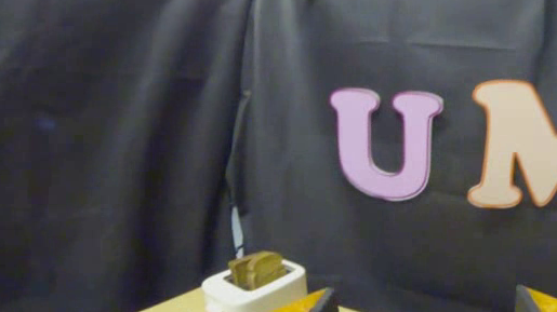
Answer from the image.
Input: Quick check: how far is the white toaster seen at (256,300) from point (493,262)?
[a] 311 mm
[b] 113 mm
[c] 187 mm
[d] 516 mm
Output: d
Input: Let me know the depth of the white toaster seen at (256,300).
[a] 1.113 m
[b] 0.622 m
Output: b
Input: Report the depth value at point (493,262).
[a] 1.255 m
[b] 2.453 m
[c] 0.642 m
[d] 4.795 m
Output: c
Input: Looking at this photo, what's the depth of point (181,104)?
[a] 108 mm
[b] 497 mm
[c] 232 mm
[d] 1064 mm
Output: d
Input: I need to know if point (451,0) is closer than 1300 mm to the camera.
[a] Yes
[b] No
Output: a
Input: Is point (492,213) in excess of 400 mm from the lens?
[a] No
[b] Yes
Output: b
